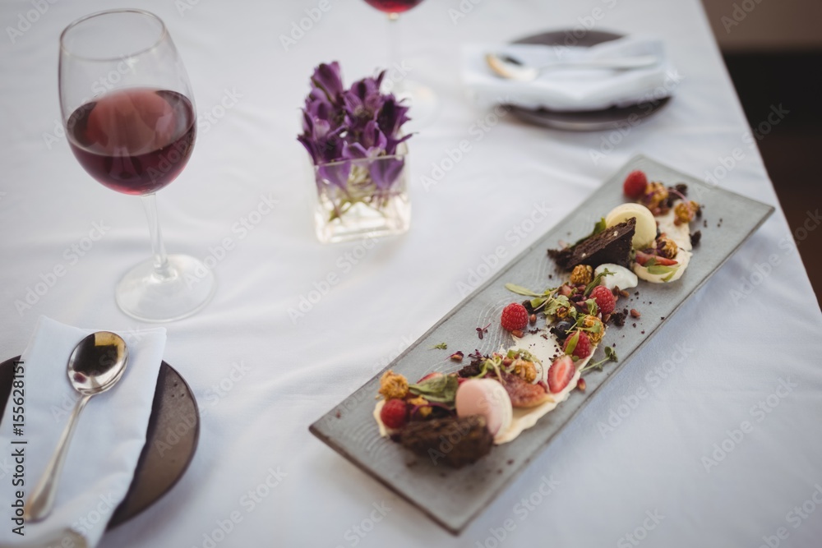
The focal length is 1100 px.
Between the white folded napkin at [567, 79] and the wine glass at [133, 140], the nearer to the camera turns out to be the wine glass.
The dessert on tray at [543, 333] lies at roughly 749 millimetres from the camera.
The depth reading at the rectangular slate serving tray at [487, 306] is 771 millimetres.
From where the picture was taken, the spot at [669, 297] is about 776 millimetres away.
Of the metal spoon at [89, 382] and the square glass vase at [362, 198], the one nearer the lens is the metal spoon.
